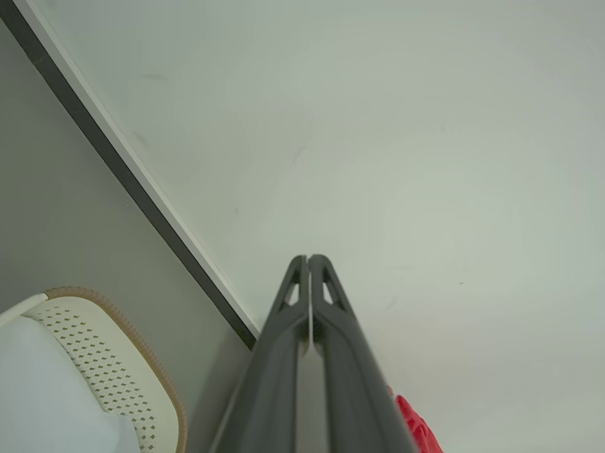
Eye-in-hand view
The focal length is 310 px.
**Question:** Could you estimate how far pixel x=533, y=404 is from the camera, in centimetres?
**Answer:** 89.9 centimetres

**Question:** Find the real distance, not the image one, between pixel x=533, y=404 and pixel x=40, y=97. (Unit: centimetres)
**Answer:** 146.0 centimetres

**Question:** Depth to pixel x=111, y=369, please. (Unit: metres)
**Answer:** 0.427 metres

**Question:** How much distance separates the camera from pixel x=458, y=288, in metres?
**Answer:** 0.698 metres

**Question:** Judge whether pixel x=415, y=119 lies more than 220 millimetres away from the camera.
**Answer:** yes

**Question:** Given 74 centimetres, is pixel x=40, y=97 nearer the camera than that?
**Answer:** yes

